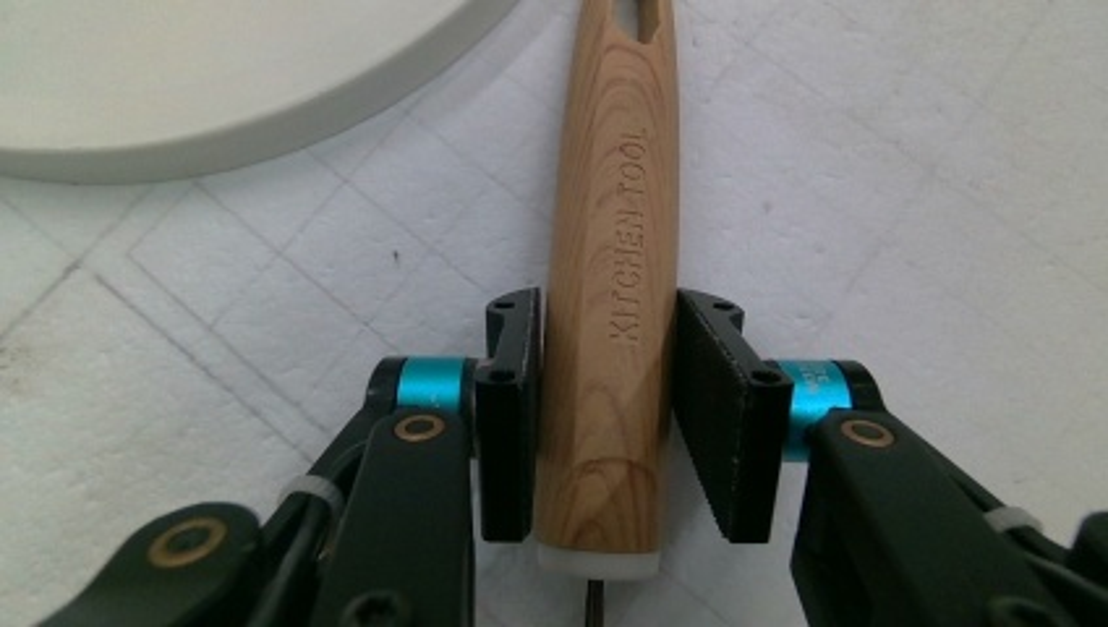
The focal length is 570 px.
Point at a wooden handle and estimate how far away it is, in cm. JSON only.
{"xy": [612, 254], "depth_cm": 9.6}
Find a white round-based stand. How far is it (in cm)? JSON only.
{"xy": [171, 87], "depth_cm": 10.9}
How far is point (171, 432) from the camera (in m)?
0.108
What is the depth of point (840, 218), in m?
0.118
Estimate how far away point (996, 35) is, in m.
0.127
